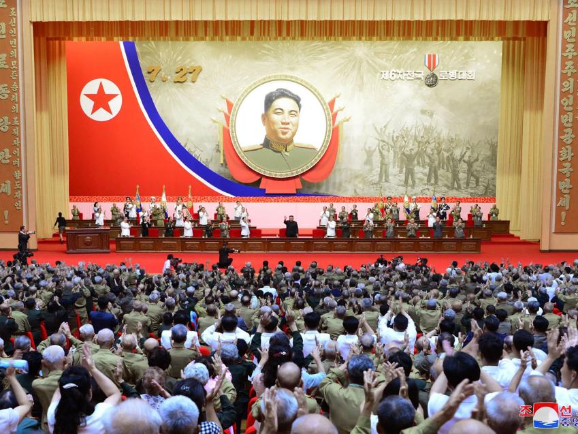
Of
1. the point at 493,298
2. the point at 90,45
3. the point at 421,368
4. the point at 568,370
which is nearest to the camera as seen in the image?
the point at 568,370

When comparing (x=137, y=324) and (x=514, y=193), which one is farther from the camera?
(x=514, y=193)

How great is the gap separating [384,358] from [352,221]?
46.6 ft

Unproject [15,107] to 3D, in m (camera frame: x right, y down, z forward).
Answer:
(-6.88, -2.75, 14.89)

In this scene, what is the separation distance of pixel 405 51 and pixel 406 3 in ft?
14.5

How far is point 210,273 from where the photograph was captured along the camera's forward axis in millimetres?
8882

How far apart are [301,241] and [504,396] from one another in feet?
42.5

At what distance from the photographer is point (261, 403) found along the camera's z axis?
2.68 m

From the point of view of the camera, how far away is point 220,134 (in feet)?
62.9

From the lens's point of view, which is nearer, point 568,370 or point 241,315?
point 568,370

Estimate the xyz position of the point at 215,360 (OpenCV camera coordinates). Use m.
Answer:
(-0.40, 0.77, 3.20)

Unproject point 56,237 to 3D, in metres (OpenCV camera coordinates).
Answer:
(-7.05, 0.62, 17.98)

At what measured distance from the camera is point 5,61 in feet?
48.6

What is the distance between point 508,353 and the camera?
399 centimetres

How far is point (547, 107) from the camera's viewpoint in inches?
592

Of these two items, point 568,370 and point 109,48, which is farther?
point 109,48

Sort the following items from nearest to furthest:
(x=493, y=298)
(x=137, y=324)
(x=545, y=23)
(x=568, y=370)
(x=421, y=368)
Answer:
1. (x=568, y=370)
2. (x=421, y=368)
3. (x=137, y=324)
4. (x=493, y=298)
5. (x=545, y=23)

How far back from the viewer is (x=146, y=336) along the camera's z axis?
5620 mm

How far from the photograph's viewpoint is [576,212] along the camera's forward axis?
597 inches

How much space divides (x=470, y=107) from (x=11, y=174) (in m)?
13.8

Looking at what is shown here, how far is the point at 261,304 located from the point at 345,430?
11.8ft

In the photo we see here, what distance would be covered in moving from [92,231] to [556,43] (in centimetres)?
1249

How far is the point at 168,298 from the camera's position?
589cm
